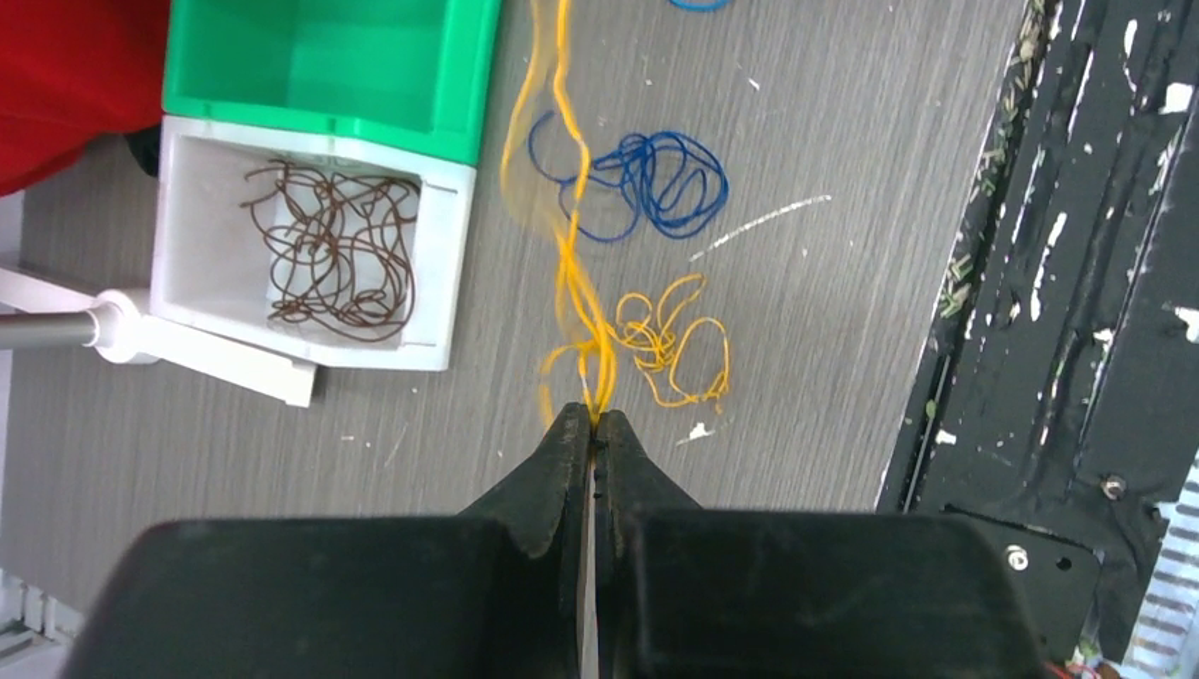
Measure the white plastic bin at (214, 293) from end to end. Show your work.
True span: about 18.6 cm
Edges: (158, 228), (460, 268)
Span in the image = sqrt((460 - 158)^2 + (268 - 228)^2) = 305 px
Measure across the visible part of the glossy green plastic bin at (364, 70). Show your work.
True span: about 18.6 cm
Edges: (169, 35), (487, 83)
Span in the image = sqrt((487 - 169)^2 + (83 - 35)^2) = 322 px
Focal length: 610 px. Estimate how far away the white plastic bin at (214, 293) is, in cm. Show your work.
Depth = focal length * true span / span in the image = 610 * 18.6 / 305 = 37.2 cm
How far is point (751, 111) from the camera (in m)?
0.325
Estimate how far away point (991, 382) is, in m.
0.297
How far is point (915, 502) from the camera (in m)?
0.313
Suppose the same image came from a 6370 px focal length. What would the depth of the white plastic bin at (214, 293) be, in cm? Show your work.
Depth = focal length * true span / span in the image = 6370 * 18.6 / 305 = 388.5 cm
